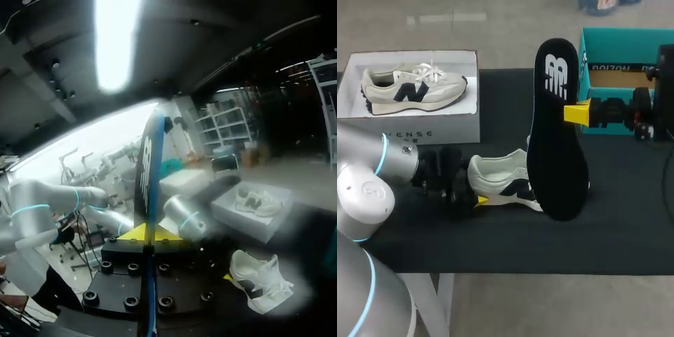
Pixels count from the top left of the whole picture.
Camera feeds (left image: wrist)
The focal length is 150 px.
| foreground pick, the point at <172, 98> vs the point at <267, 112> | the point at <267, 112> |
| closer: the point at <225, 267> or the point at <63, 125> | the point at <225, 267> |
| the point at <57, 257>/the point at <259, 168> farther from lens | the point at <259, 168> |
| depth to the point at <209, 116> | 4.33 metres |
